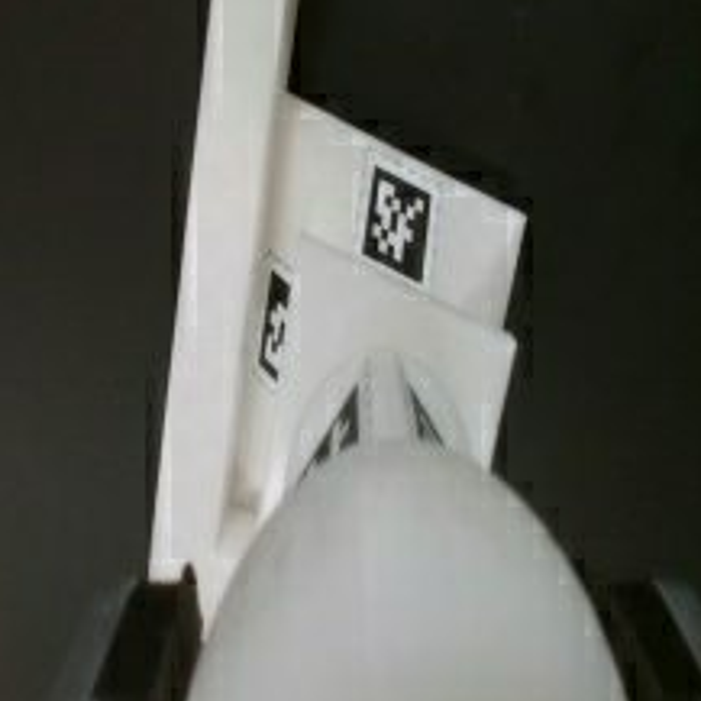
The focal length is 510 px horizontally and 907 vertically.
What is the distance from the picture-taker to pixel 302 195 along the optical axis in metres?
0.171

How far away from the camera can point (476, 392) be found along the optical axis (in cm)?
12.7

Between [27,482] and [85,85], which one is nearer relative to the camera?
[85,85]

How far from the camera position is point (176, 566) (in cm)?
17.3

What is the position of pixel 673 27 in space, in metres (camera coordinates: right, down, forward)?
(0.110, -0.062, 0.173)

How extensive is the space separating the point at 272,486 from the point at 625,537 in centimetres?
14.9

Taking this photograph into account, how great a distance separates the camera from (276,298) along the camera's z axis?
0.178 metres

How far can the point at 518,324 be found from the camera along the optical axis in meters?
0.189

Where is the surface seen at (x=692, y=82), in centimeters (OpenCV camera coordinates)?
(11.9, -5.2, 17.6)

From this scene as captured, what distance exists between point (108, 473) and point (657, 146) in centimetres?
21.3

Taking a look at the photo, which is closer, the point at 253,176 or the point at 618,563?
the point at 253,176

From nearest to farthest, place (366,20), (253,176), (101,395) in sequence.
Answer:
(253,176), (366,20), (101,395)

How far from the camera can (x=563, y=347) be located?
0.190m

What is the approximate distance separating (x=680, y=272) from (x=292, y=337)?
149 mm

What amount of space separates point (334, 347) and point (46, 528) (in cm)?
14.4

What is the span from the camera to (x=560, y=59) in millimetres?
174

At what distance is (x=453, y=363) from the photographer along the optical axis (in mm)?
126

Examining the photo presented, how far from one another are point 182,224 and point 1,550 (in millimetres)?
106

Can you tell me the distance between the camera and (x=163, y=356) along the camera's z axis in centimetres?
19.1

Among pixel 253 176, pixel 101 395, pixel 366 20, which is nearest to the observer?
pixel 253 176

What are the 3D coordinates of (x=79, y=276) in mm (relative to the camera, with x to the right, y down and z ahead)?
(-98, -15, 187)

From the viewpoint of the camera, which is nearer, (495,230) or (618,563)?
(495,230)
